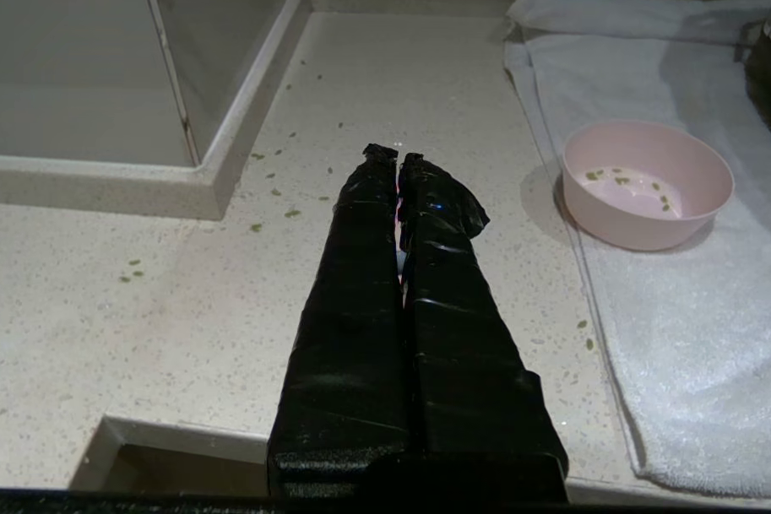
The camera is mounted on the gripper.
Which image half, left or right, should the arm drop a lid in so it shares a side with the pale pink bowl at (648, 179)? right
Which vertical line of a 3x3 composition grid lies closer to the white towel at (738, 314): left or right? right
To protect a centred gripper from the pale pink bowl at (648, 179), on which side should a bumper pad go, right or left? right
